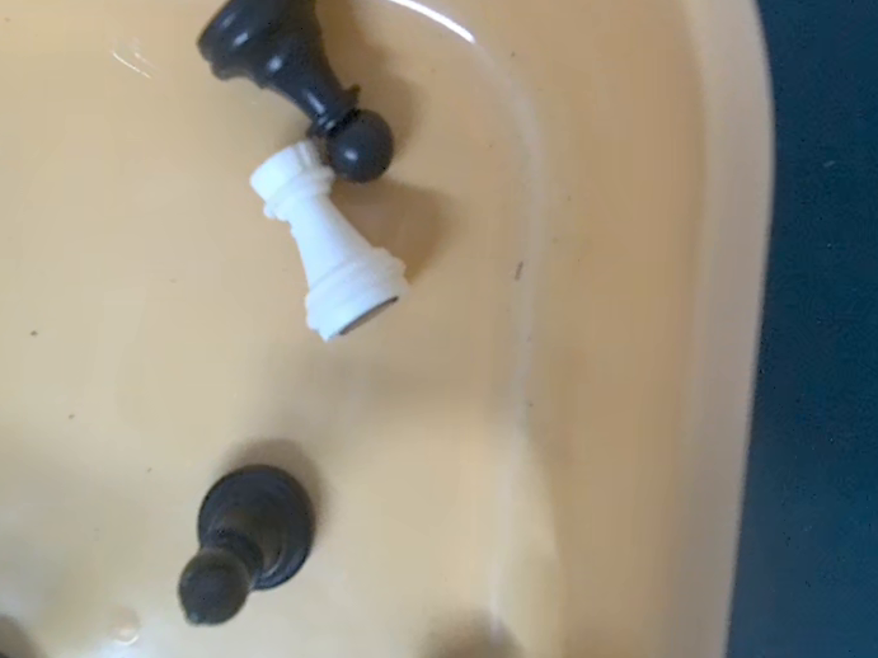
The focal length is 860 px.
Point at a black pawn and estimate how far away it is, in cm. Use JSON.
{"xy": [259, 510], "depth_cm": 14.1}
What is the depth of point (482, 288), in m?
0.15
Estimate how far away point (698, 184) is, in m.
0.08
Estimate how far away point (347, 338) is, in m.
0.15
